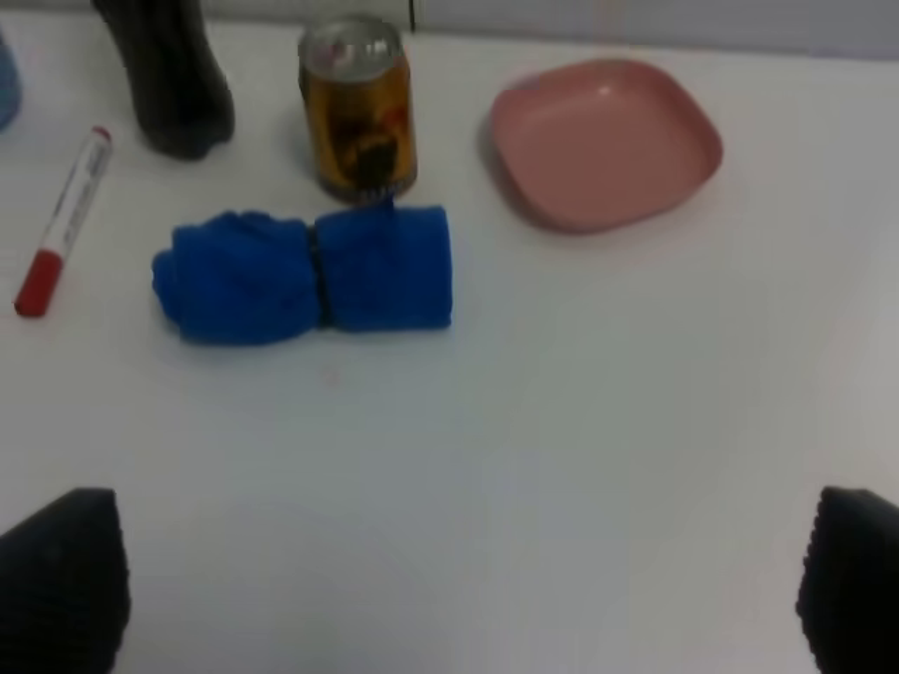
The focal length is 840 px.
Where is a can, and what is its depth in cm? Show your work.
Position in the image: (354, 66)
Opposite edges: (306, 119), (411, 99)
Size in the image = √((411 − 306)² + (119 − 99)²) = 107 px
Actual size ≈ 6.4 cm
Depth = focal length × actual size ÷ size in the image = 840 × 6.4 ÷ 107 = 50.2 cm
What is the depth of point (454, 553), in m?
0.40
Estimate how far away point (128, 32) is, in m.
0.51
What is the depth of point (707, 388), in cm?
45.6
